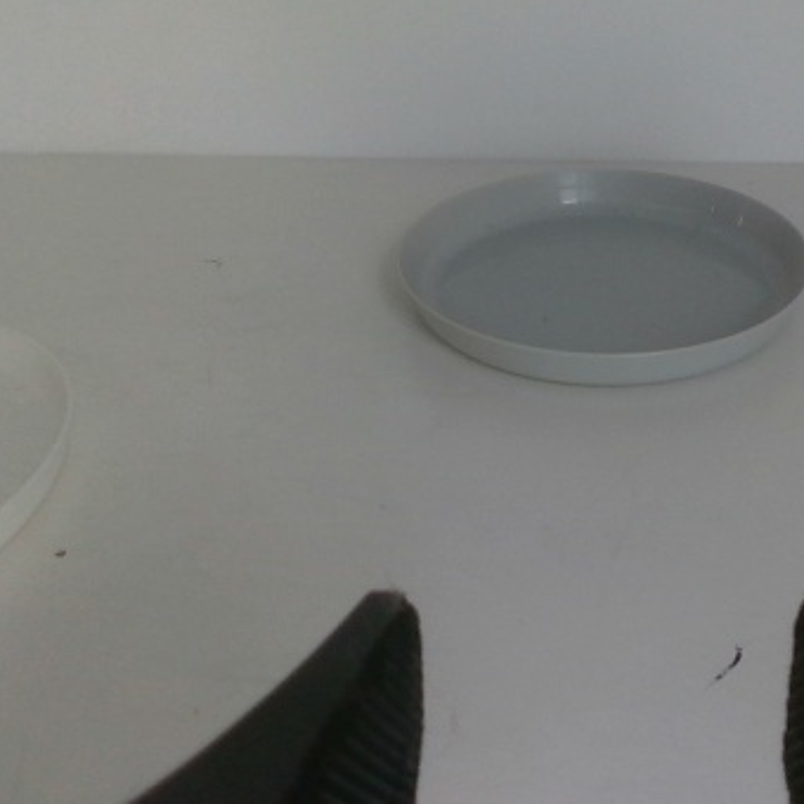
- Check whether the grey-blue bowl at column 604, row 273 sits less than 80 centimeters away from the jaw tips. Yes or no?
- Yes.
